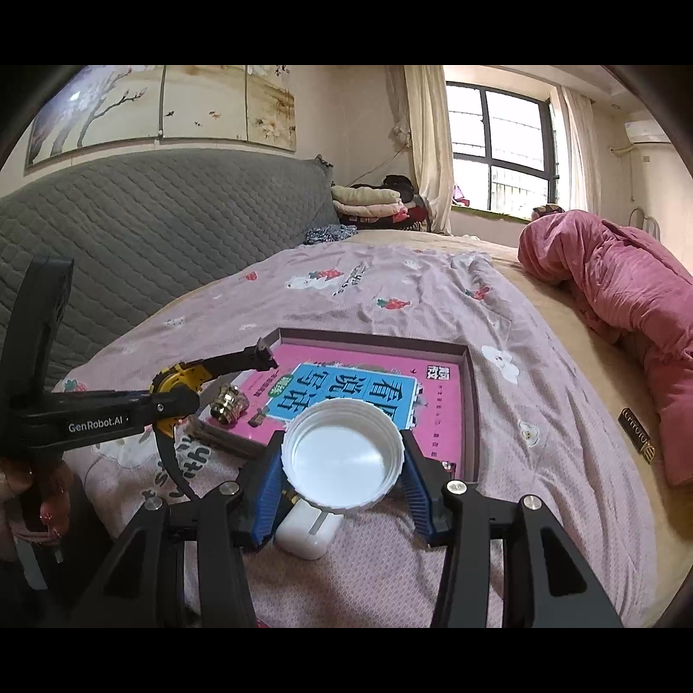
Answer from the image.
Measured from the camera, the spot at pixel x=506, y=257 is 1069mm away.
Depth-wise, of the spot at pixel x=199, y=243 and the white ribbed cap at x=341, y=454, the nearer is the white ribbed cap at x=341, y=454.
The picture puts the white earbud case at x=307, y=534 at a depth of 174mm.
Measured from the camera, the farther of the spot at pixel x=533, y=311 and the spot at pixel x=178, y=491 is the spot at pixel x=533, y=311.
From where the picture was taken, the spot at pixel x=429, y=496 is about 73mm away.
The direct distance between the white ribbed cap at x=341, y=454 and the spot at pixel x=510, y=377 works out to 341mm.
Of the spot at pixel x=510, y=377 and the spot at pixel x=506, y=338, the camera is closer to the spot at pixel x=510, y=377.
